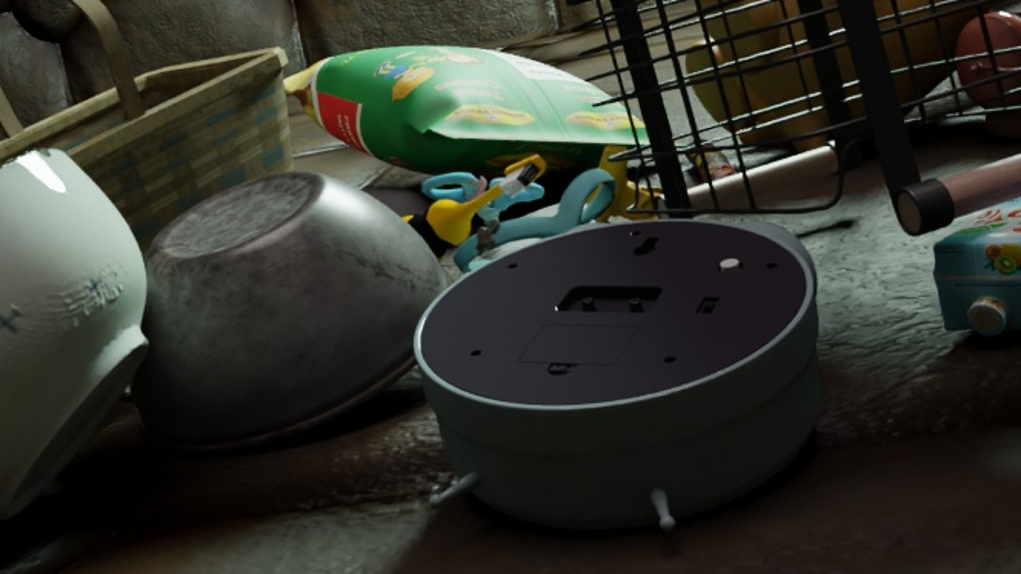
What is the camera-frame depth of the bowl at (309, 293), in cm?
58.6
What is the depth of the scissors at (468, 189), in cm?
74.0
